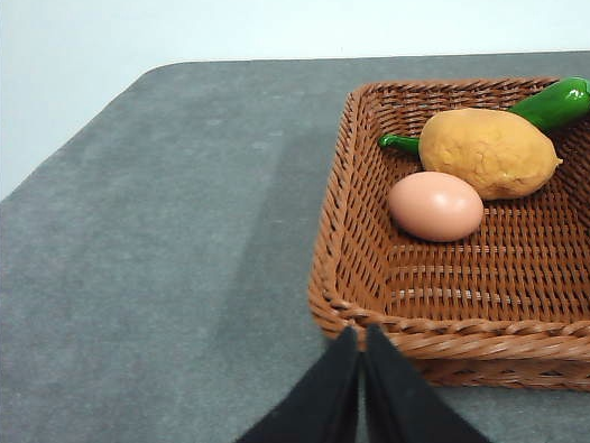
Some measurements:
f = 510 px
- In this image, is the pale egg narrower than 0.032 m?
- no
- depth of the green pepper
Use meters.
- 0.372 m
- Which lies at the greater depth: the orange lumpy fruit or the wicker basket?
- the orange lumpy fruit
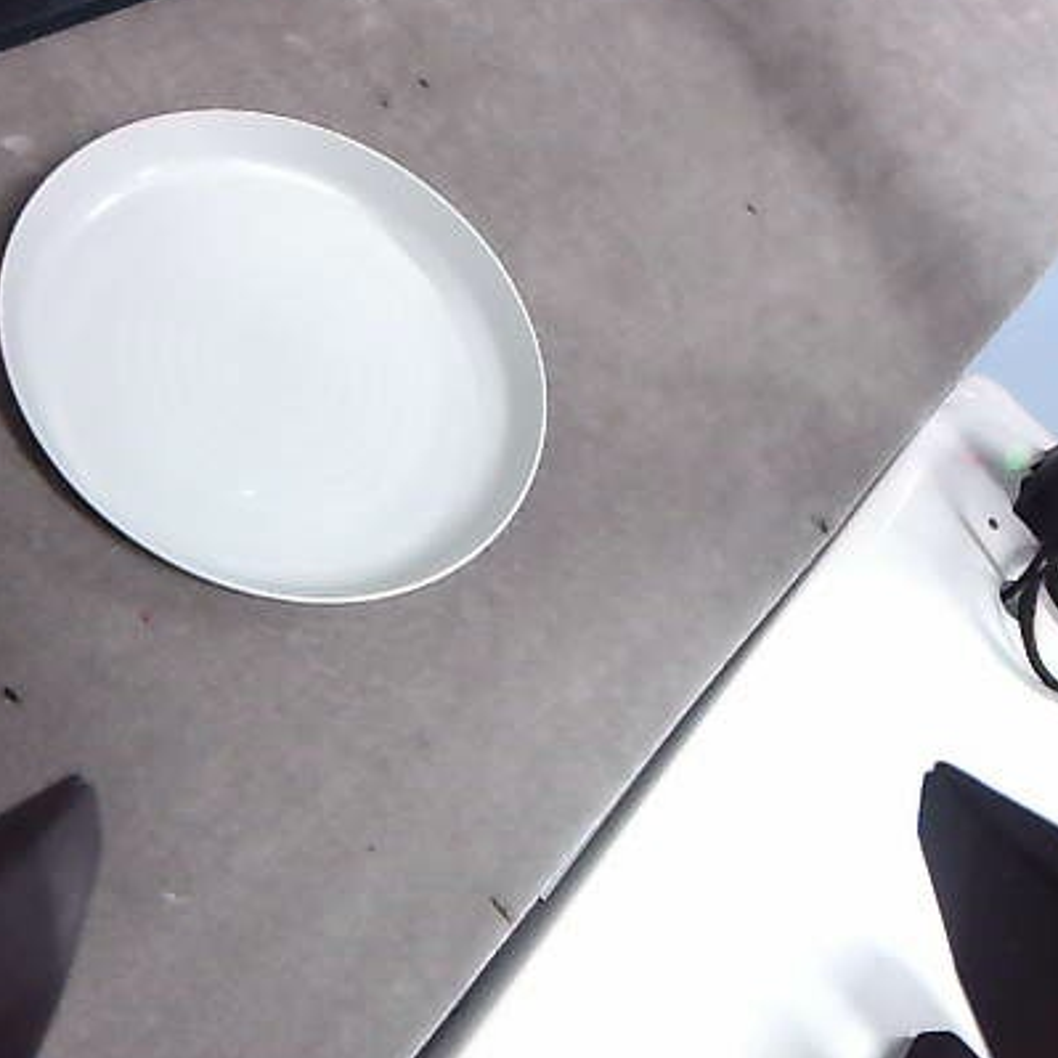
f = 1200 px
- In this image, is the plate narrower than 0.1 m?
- no
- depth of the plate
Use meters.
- 0.418 m
